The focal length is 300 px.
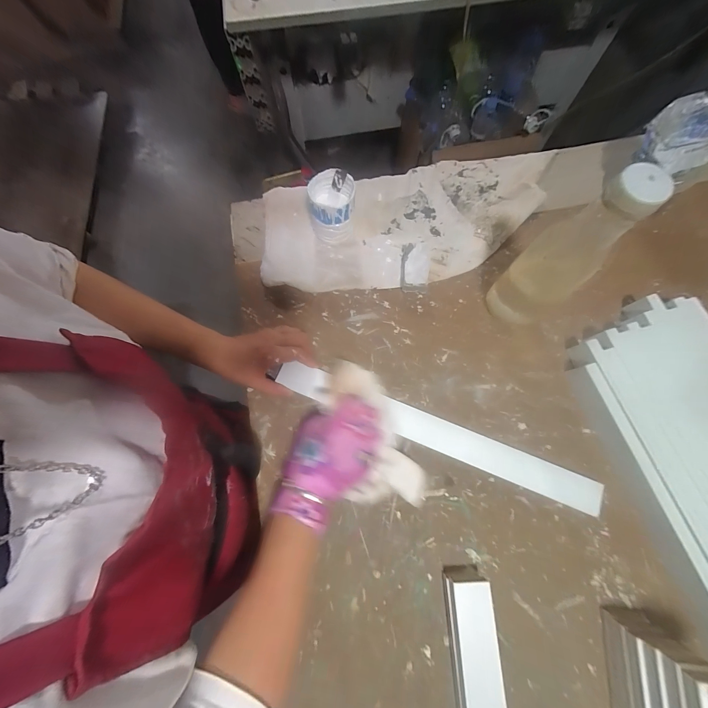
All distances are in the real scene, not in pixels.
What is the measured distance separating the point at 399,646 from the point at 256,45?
139.2 cm

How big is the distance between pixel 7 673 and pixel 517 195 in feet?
2.24

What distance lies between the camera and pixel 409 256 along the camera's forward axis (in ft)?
1.46

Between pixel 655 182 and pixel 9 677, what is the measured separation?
46.6 cm

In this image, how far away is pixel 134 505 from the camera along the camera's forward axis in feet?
0.63

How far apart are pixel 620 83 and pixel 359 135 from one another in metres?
0.97

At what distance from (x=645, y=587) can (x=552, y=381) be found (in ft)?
0.84

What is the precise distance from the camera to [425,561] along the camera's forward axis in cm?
36.3

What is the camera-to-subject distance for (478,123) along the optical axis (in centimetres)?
110.5

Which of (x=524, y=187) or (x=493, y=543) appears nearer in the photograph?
(x=493, y=543)

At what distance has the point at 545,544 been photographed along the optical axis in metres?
0.37

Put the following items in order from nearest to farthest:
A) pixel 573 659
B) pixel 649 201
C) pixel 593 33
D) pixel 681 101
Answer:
pixel 649 201, pixel 573 659, pixel 681 101, pixel 593 33

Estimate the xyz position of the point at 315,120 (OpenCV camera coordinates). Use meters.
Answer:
(-0.163, -0.991, 1.267)

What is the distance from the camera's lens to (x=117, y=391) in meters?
0.21

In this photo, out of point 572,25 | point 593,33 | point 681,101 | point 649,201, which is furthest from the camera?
point 593,33

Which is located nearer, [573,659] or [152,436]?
[152,436]

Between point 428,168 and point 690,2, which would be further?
point 690,2

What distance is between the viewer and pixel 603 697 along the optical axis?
0.33 metres

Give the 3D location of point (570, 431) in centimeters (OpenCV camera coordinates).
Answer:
(29.0, 10.4, 40.0)

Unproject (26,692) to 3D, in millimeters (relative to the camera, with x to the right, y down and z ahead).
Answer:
(-137, 142, 125)

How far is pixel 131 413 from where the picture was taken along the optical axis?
0.719ft

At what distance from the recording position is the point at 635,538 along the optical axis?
36.8cm

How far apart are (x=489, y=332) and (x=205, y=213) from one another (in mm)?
1938
